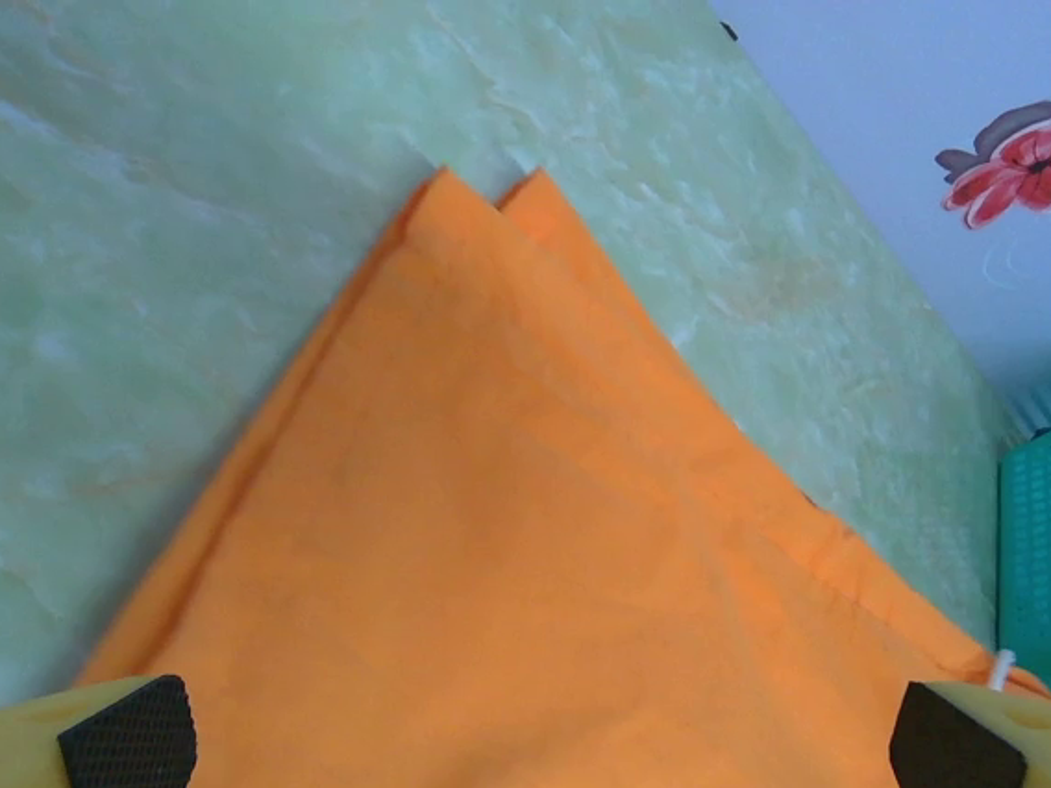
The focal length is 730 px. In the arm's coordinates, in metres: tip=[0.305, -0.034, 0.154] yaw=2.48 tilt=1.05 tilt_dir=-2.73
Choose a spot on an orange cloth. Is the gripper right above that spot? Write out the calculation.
Orange cloth: pixel (504, 624)
Going straight down, the gripper lands at: (221, 682)
Offset right in the image ≈ 0.089 m
Offset up in the image ≈ 0.022 m
Image right, in the arm's axes = (cos(yaw), sin(yaw)) = (cos(2.48), sin(2.48)) = (-0.789, 0.614)
Image up, in the arm's axes = (-sin(yaw), cos(yaw)) = (-0.614, -0.789)
Move = offset right · image right + offset up · image up = 0.089 · (-0.789, 0.614) + 0.022 · (-0.614, -0.789) = (-0.084, 0.037) m
Goal = tip + move = (0.305, -0.034) + (-0.084, 0.037) = (0.221, 0.003) m
Length of the move = √((-0.084)² + 0.037²) = 0.092 m
Lined up (within 0.02 m)? 0.092 ≥ 0.02, so no
